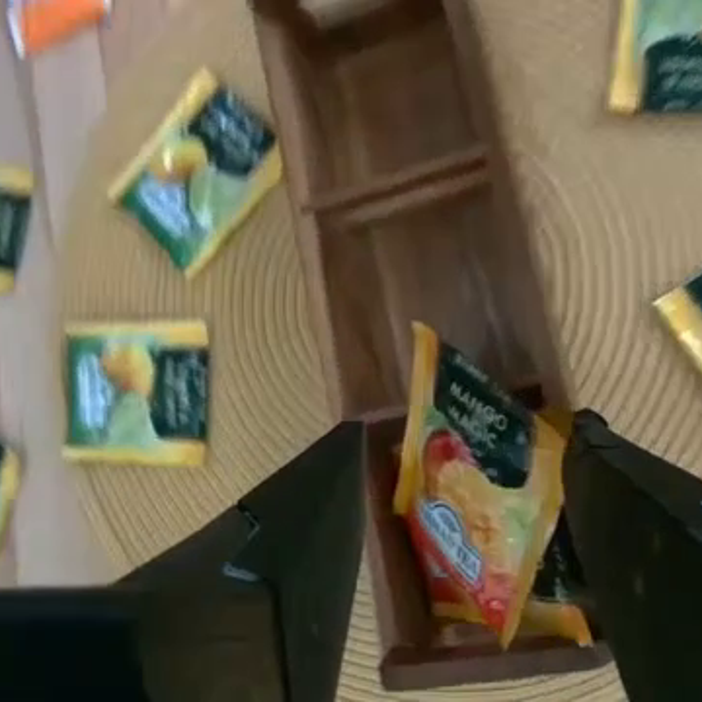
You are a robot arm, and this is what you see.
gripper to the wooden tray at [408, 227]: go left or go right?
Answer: left
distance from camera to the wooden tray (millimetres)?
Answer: 256 mm
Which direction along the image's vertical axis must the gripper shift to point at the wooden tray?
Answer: up
